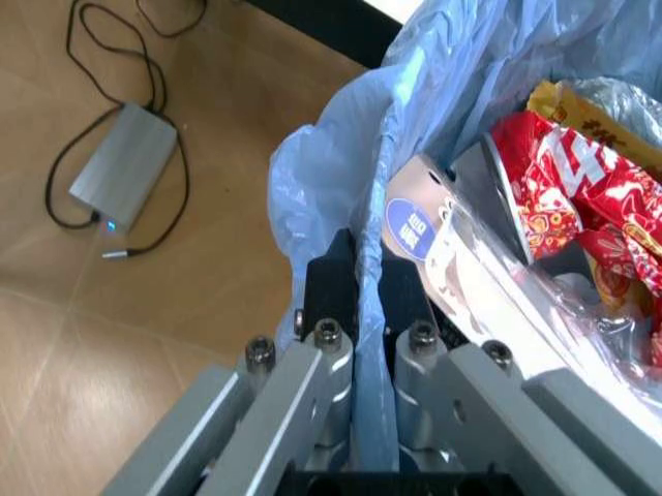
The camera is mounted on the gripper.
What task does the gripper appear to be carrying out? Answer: It appears to be gripping the edge of a plastic bag that holds trash.
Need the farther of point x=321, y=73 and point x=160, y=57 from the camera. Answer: Point x=321, y=73.
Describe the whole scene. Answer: A metal gripper pinches the rim of a blue plastic bag filled with discarded packaging, including red and yellow wrappers and clear plastic. To the left, a silver box with a black cable lies on a shiny tan tiled floor.
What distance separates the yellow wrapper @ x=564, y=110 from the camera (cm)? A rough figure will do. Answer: 22 cm.
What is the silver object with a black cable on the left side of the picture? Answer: A small rectangular electronic box, possibly a power adapter
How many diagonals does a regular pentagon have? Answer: A regular pentagon has five diagonals.
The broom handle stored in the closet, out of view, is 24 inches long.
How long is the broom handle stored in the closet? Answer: The broom handle is 24 inches long.
